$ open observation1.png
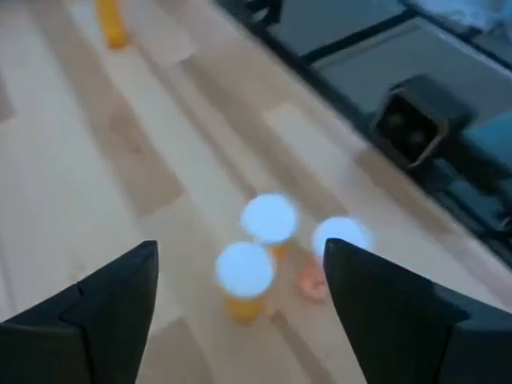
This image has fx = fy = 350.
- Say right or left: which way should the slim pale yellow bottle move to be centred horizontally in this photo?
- right
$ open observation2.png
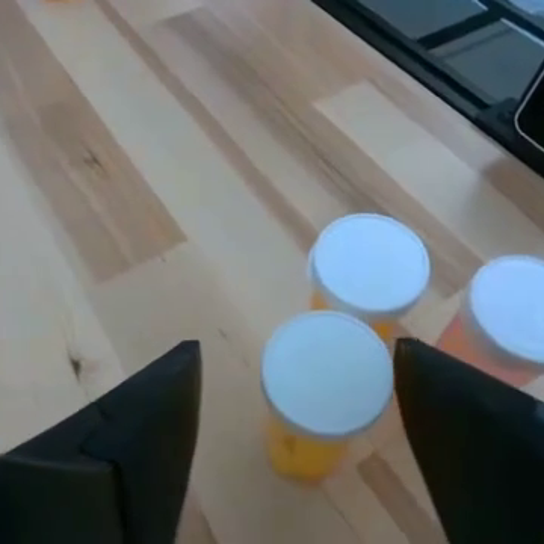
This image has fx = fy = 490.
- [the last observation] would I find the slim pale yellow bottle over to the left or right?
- right
